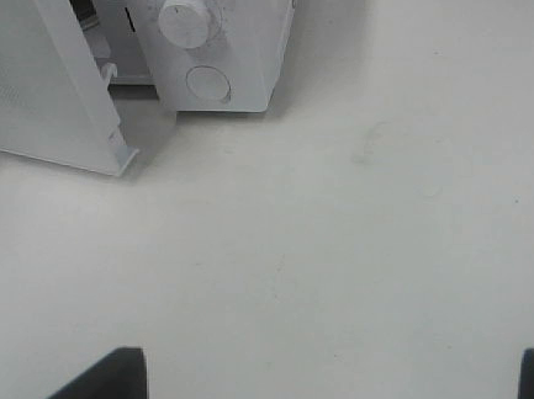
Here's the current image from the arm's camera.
Would the knob at pixel 184,16 need to be nudged right or left to be horizontally centred in the image?
right
Name the horizontal side of the gripper, as seen in the picture, where the round button at pixel 206,81 is.
left
can you tell me if the round button at pixel 206,81 is down or up from the knob at pixel 184,16 in the picture?
down
